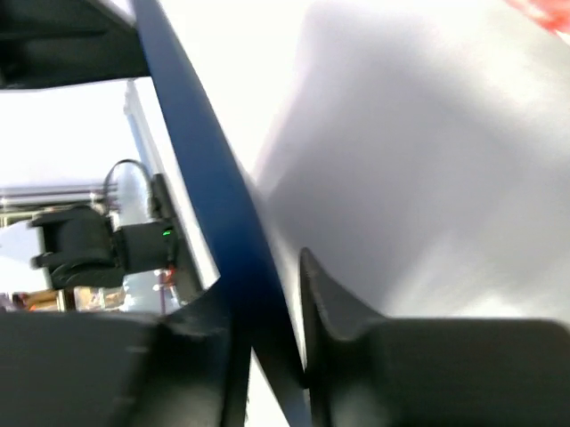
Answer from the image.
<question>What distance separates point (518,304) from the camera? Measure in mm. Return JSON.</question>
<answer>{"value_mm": 132}</answer>
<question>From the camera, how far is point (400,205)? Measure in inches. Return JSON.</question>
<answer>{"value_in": 6.8}</answer>
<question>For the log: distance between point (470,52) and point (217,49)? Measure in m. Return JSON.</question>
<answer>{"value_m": 0.236}</answer>
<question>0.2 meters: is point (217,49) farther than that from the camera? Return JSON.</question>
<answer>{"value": true}</answer>
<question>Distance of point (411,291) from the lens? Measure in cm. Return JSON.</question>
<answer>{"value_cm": 17.2}</answer>
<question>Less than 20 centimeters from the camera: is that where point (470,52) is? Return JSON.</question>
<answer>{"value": true}</answer>
